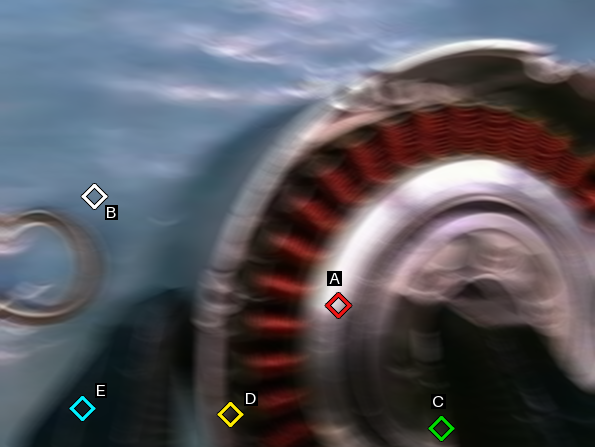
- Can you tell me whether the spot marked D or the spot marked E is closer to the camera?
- The spot marked E sits closer.
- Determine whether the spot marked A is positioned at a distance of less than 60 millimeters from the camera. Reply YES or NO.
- NO
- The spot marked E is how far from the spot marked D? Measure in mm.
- Looks like 33 millimeters.
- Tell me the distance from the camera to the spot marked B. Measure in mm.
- Maybe 103 millimeters.
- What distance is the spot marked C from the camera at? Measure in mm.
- 97 millimeters, roughly.
